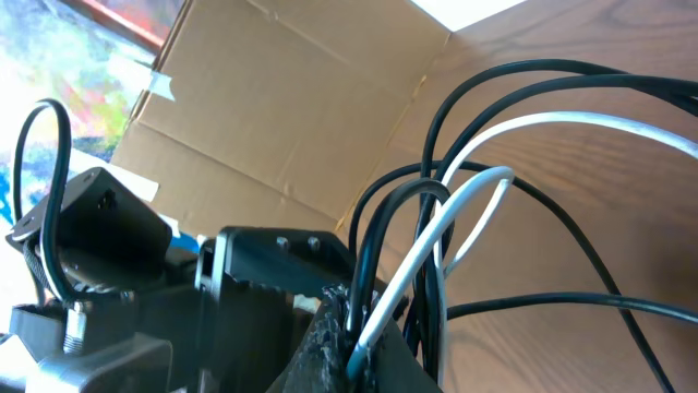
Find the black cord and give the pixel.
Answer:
[365, 246]

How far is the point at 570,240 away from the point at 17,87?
1.102 metres

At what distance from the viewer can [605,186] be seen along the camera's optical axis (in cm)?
34.9

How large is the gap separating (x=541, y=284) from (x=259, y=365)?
1.018 feet

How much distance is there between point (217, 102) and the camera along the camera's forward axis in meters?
0.877

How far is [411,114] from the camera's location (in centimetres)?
92.4

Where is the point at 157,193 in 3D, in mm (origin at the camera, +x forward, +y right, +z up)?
(897, -479, 2)

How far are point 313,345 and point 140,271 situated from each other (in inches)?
6.85

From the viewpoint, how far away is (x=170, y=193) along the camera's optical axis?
90.4 cm

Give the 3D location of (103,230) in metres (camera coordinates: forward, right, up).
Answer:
(0.185, -0.128, -0.019)

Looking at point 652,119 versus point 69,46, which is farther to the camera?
point 69,46

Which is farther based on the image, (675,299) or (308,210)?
(308,210)

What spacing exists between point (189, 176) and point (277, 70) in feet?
1.151

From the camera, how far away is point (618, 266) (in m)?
0.303

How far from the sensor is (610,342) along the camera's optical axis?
0.283 metres

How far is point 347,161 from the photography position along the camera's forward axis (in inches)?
38.29

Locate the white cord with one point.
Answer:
[416,258]

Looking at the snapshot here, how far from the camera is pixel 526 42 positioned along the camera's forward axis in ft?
1.975
